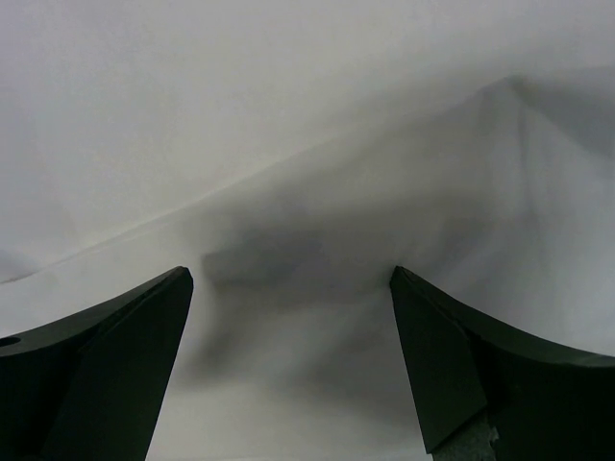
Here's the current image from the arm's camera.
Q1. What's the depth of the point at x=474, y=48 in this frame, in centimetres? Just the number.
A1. 11.8

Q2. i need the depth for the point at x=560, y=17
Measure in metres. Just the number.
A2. 0.111

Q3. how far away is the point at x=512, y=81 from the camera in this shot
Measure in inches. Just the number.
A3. 4.7

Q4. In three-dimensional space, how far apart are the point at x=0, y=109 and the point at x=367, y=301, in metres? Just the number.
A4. 0.170

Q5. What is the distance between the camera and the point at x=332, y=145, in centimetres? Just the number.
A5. 13.6

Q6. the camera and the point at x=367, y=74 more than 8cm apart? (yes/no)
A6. Yes

